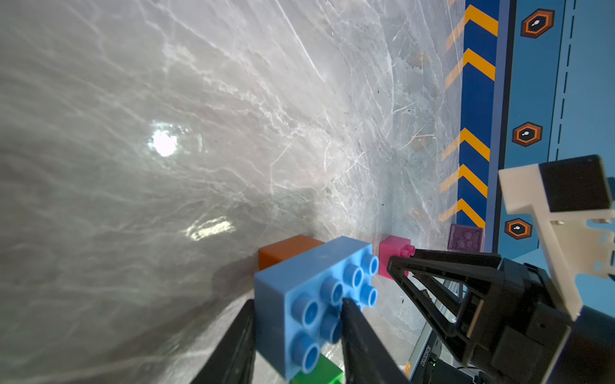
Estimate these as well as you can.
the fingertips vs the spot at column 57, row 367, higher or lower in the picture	Higher
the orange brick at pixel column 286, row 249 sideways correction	0.8 centimeters left
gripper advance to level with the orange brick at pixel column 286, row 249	2.5 centimeters
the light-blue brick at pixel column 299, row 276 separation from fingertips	2.2 centimeters
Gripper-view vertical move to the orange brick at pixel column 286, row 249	Up
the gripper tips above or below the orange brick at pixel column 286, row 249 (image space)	Below
